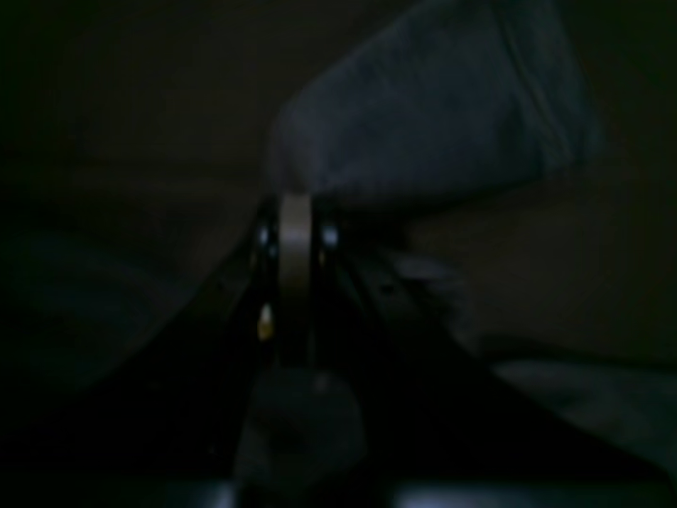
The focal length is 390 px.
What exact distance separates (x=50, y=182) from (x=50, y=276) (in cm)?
5.4

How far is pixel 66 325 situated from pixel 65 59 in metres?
0.15

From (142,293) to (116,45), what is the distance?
13.1cm

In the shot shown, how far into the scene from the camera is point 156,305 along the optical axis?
0.668 feet

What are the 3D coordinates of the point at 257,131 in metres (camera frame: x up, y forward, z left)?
(0.060, 0.189, 0.040)

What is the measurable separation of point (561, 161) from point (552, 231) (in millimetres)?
30

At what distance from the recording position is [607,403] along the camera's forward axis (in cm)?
17.7

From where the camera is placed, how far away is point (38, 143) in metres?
0.20

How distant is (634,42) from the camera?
0.549 ft

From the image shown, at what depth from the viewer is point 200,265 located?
0.20 metres

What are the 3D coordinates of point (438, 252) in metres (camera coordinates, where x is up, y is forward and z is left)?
(0.001, 0.183, -0.045)

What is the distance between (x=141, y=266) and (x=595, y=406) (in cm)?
22.6

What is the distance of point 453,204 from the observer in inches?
7.02

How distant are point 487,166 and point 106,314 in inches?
8.24

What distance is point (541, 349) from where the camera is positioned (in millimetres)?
183

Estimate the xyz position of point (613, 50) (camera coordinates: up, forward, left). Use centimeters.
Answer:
(8.3, 16.8, -11.1)

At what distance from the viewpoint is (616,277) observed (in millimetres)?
176

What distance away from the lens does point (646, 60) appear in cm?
16.8
